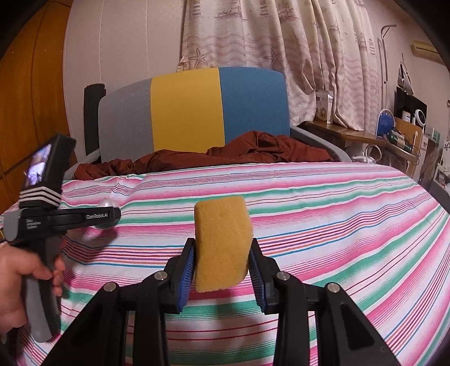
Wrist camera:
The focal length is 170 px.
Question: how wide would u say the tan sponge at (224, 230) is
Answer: 3.2 cm

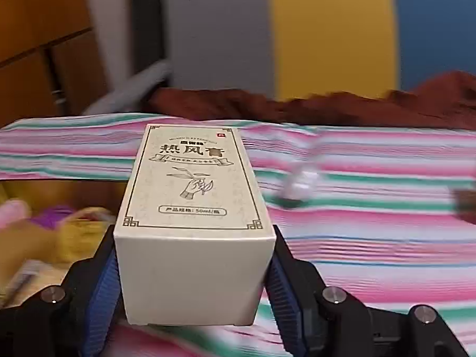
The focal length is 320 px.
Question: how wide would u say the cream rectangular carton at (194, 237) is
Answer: 5.1 cm

